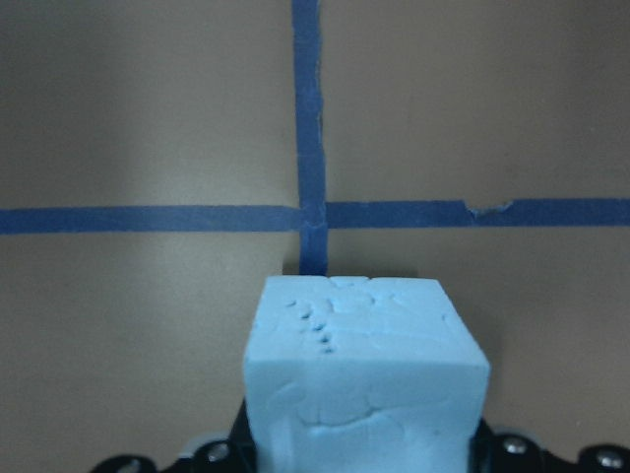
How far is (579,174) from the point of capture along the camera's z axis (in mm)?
157

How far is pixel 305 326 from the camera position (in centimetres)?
12.3

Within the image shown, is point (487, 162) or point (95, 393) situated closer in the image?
point (487, 162)

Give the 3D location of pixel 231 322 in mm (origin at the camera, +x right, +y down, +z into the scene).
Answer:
(-34, 34, 181)

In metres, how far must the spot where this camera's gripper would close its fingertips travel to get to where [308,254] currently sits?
0.054

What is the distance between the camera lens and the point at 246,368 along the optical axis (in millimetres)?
109

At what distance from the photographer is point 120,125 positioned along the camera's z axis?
0.548 ft

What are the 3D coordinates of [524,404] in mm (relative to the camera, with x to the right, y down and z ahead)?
(81, 66, 178)

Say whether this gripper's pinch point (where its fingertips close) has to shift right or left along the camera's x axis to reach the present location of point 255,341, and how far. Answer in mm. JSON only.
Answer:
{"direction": "left", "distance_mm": 27}

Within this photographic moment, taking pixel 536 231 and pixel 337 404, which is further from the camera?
pixel 536 231

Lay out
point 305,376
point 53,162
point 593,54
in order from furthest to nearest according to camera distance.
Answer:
point 53,162 > point 593,54 > point 305,376

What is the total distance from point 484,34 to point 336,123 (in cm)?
5.6

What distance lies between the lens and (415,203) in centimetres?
16.4

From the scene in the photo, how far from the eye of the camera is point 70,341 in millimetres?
190

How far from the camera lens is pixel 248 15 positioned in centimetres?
15.4

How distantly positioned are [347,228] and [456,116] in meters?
0.054

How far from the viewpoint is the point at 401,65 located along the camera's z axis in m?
0.154

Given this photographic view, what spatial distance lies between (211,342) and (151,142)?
0.081 meters

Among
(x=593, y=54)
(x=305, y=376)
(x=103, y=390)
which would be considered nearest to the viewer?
(x=305, y=376)

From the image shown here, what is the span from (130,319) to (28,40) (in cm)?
11.0

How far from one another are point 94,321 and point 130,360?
2.1cm

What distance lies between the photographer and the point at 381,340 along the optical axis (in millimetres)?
117

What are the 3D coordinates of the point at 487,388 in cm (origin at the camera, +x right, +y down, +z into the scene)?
(6.6, 5.9, 17.8)

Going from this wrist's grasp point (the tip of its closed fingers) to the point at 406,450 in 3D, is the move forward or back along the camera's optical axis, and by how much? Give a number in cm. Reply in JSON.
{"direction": "back", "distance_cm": 5.0}

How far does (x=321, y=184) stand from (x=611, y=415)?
143 millimetres

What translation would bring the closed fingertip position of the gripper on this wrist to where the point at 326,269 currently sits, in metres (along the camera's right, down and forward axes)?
(-0.008, -0.045, 0.012)

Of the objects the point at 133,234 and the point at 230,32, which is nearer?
the point at 230,32
